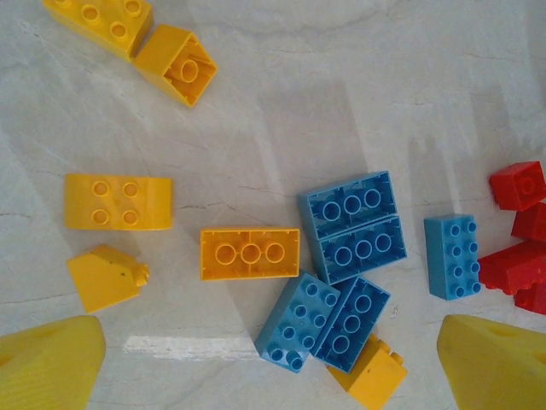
From the camera's view, the hand is located, with respect to the yellow brick near (108, 202), on the right.
The small yellow lego near (108, 277) is the target; the vertical direction the yellow brick near (108, 202) needs to travel in the image is down.
In image coordinates, the gripper lies on the following side of the small yellow lego near (108, 277): right.
